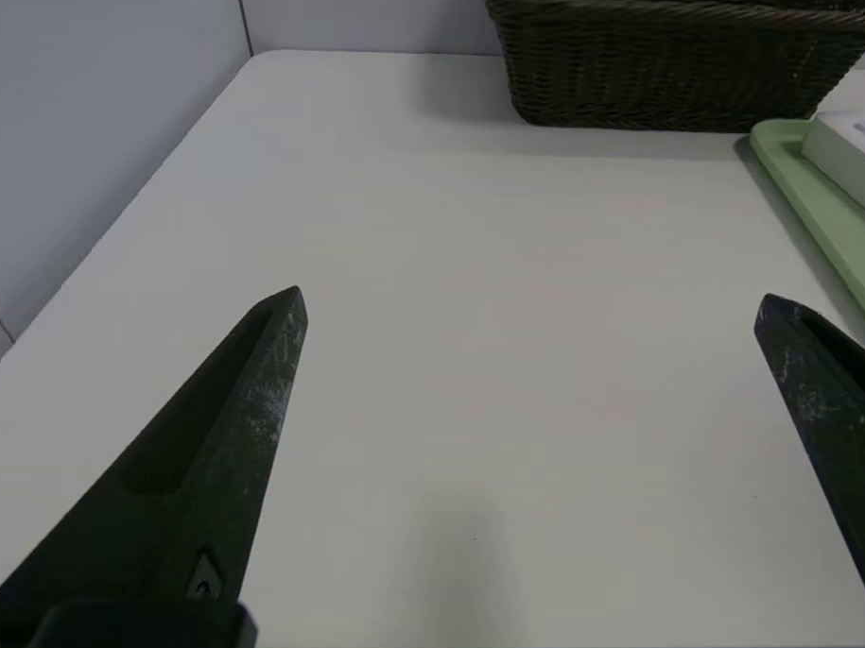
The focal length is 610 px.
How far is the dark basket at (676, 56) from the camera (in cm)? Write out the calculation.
Actual span ≈ 24.8 cm
Edge pixels: (505, 57), (859, 57)
Apparent span = 859 − 505 = 354 px
Distance = focal length × actual span / apparent span = 610 × 24.8 / 354 = 42.7 cm
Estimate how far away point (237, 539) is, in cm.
8.6
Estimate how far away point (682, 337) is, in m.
0.305
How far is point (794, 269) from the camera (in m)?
0.351
